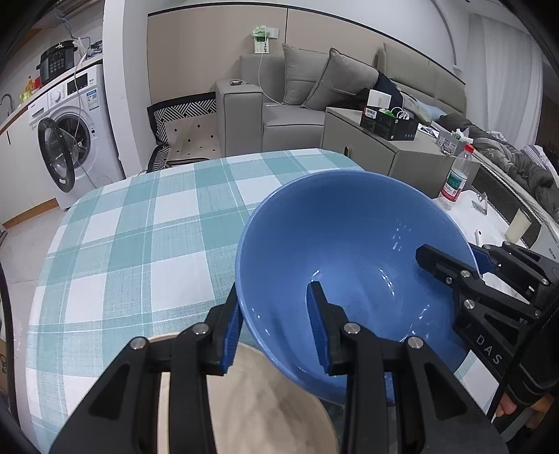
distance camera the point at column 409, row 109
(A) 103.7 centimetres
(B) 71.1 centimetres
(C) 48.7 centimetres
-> A
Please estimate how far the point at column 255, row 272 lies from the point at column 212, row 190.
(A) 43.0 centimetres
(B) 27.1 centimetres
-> B
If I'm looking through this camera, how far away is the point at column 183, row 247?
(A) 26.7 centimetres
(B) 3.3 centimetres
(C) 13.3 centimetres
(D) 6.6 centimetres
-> A
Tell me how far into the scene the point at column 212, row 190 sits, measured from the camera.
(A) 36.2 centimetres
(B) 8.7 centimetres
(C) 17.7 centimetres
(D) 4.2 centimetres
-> A
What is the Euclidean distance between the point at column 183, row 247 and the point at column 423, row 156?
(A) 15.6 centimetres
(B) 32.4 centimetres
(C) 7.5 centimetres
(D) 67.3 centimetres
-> D
